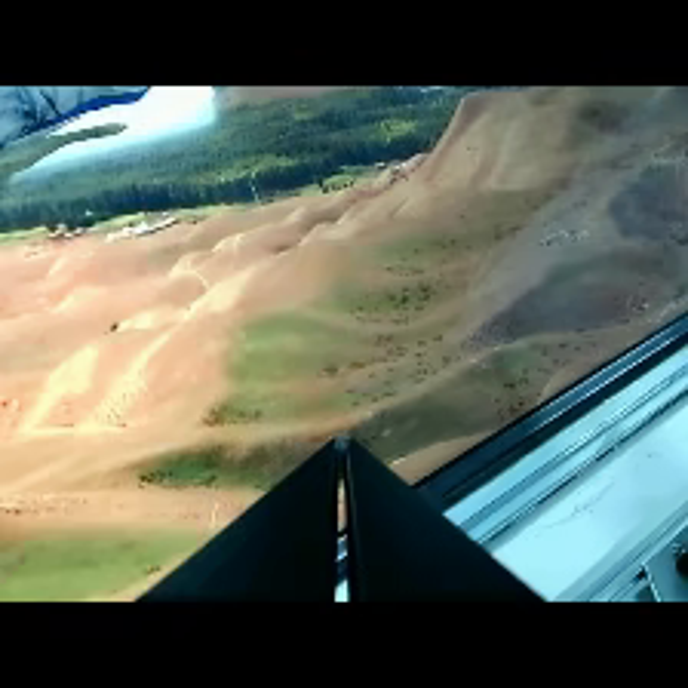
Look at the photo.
Which one's nearer, the spot at pixel 167,207 or the spot at pixel 391,231?
spot at pixel 167,207

Say the depth of the spot at pixel 486,118. Use cm. Roughly is fine. Leave out the unit.
62

How far apart are the spot at pixel 367,413 and the spot at pixel 142,253 in real space, point to point? Use cm. Roughly is fine. Leave out the unit.
19

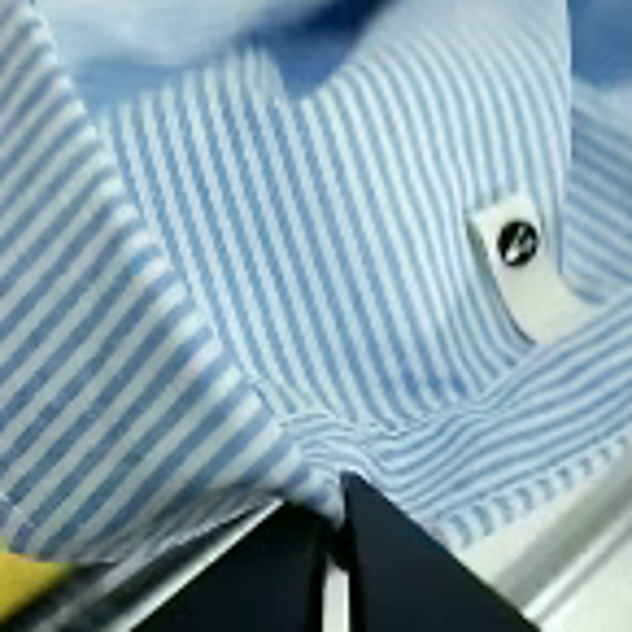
Say the depth of the spot at pixel 84,621. Use cm. Roughly is fine. Leave out the unit.
38

How far apart are the spot at pixel 512,581 and the spot at pixel 84,621 in real space, point to point? Use cm. Roughly is fine. Leave out the unit.
22

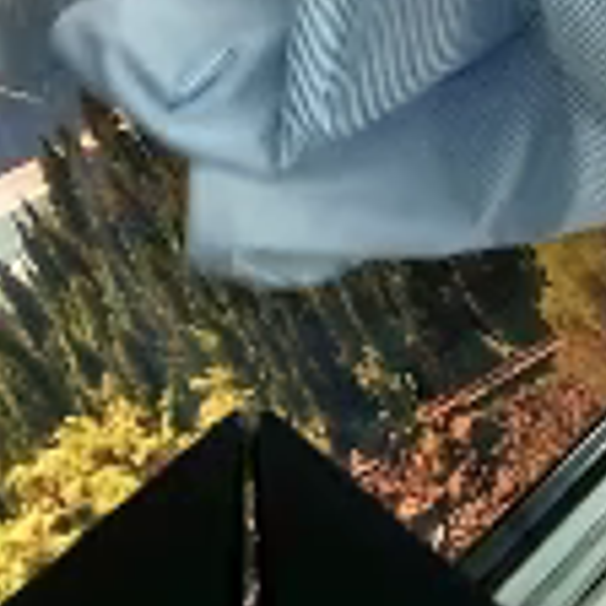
Say the depth of the spot at pixel 489,284. Use cm. Roughly is fine. Leave out the unit.
84

How far apart are the spot at pixel 132,440 and the spot at pixel 489,284 in real space, point to point? Use cm. Roughly is fine. Leave out the unit.
28

